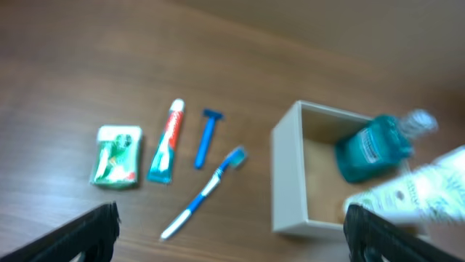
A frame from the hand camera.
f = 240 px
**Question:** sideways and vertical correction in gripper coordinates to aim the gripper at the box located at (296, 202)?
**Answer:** To center the box located at (296, 202) on the tool axis, the gripper moves 8.3 centimeters right and 15.0 centimeters down.

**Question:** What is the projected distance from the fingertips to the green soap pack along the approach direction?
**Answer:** Counting only the direction the gripper points, the green soap pack is ahead of the jaw tips by 19.8 centimeters.

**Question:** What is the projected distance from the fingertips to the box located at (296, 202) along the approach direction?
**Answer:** Counting only the direction the gripper points, the box located at (296, 202) is ahead of the jaw tips by 16.8 centimeters.

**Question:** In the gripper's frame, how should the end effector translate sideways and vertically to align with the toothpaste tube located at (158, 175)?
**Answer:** The sideways and vertical offset from the gripper's axis to the toothpaste tube located at (158, 175) is 11.4 centimeters left and 14.5 centimeters down.

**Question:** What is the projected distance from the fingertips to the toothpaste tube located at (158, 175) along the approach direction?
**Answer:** Counting only the direction the gripper points, the toothpaste tube located at (158, 175) is ahead of the jaw tips by 22.2 centimeters.

